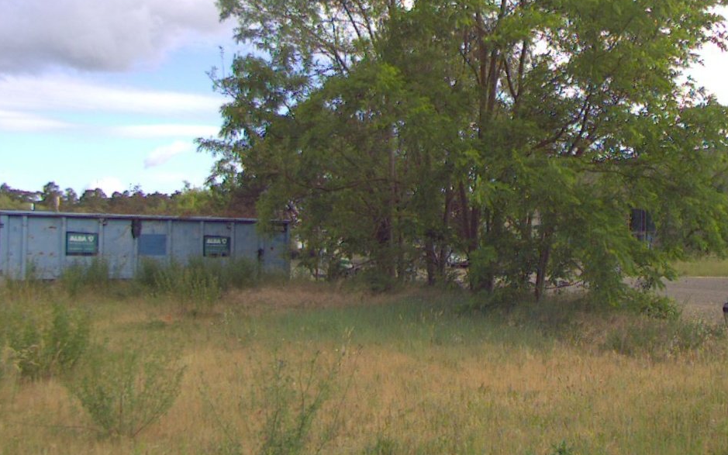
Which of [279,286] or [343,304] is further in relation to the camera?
[279,286]

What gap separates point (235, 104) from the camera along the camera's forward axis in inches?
549

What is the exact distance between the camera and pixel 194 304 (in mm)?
12746

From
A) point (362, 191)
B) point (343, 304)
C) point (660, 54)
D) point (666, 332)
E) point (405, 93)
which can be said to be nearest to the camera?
point (666, 332)

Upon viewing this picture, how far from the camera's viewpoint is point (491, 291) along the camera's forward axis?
1157cm

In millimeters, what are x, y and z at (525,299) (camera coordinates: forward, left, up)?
(11289, -2417, -1042)

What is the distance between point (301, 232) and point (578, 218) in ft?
18.9

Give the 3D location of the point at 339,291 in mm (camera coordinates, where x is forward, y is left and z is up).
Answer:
(13119, 414, -1043)

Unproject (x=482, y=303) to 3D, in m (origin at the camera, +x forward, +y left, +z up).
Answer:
(11.54, -1.81, -1.11)

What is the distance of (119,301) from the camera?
14235 mm

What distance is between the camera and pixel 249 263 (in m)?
16.3

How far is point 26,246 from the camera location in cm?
1668

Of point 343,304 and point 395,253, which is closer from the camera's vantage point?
point 343,304

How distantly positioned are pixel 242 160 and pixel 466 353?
8451 mm

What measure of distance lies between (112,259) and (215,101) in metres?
4.63

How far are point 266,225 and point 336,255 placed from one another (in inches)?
92.5

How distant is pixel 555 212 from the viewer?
12685 mm

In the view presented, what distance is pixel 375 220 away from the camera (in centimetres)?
1780

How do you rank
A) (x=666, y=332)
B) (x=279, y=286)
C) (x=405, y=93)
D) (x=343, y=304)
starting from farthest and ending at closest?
(x=279, y=286) → (x=405, y=93) → (x=343, y=304) → (x=666, y=332)

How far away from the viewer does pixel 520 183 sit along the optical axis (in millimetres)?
10314

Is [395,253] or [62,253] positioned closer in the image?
[395,253]

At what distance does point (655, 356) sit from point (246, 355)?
4866 millimetres

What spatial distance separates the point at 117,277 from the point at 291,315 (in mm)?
6216
